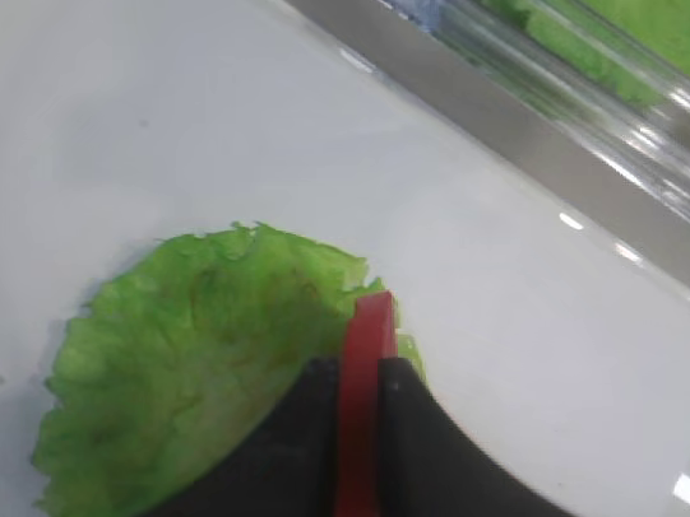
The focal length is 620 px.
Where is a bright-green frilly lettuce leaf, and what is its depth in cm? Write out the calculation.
Position in the image: (197, 375)
Edges: (46, 477), (309, 238)
Size in the image = sqrt((309 - 46)^2 + (477 - 238)^2) = 355 px
Real size: about 10.1 cm
Depth = focal length * real size / size in the image = 620 * 10.1 / 355 = 17.6 cm
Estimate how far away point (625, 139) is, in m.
0.206
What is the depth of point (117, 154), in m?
0.210
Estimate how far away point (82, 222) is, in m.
0.205
